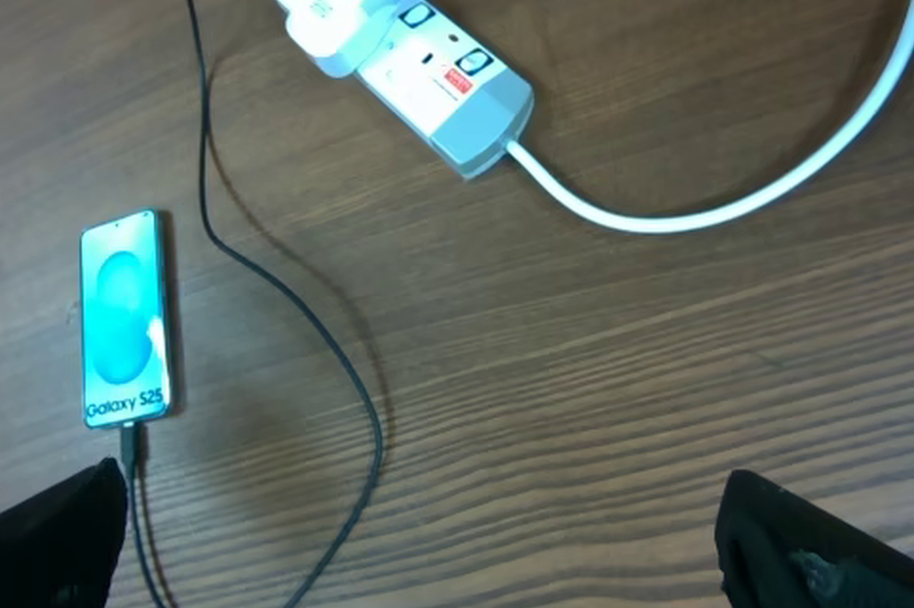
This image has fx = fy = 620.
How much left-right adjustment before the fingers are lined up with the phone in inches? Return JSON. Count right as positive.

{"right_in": -8.0}

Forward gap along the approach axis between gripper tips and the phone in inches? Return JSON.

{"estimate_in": 11.4}

